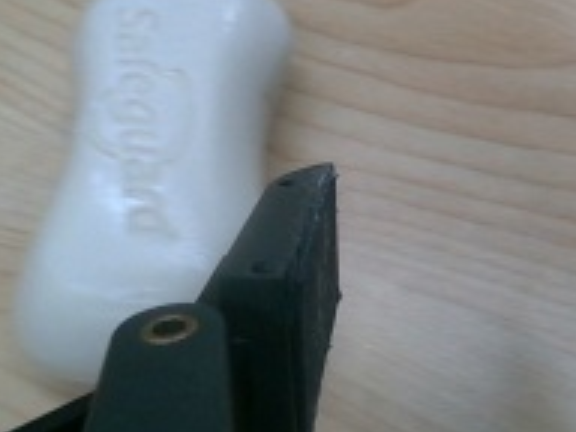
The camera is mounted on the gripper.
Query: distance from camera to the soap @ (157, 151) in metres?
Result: 0.131
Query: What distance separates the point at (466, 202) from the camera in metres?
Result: 0.147
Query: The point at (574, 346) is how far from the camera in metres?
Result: 0.130
